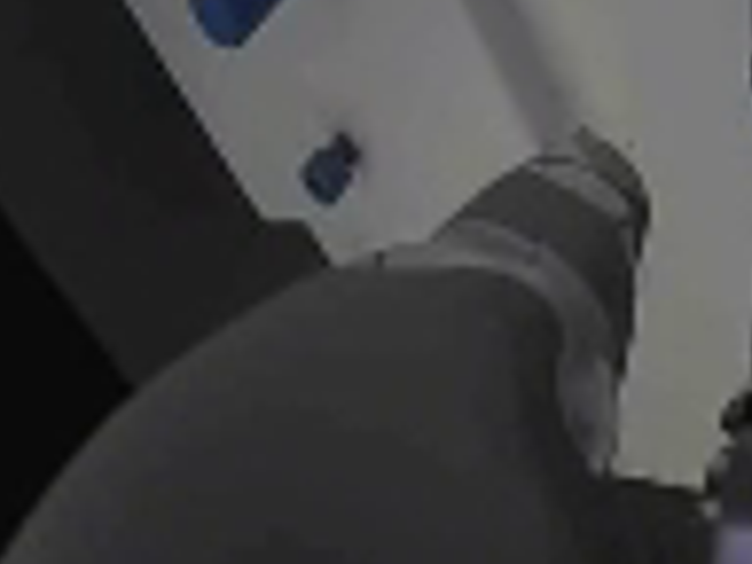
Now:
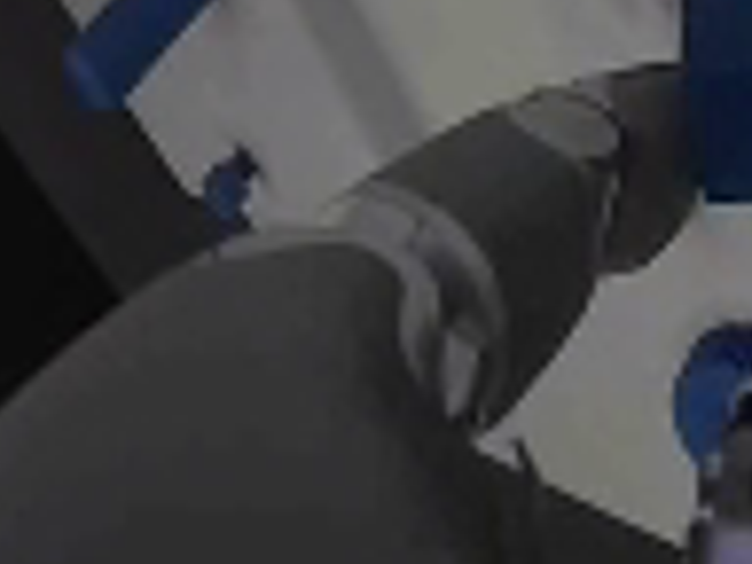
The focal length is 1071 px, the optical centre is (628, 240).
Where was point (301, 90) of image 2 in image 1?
[421, 35]
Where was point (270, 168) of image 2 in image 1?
[373, 152]
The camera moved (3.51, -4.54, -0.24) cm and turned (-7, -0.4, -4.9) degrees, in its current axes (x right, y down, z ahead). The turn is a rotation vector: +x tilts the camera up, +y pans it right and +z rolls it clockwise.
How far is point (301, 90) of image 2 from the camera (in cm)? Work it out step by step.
Same point in image 1: (421, 35)
Lens distortion: too large to triangulate
Depth ≈ 24.7 cm
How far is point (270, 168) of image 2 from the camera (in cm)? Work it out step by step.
Same point in image 1: (373, 152)
Lens distortion: too large to triangulate
Depth ≈ 29.3 cm
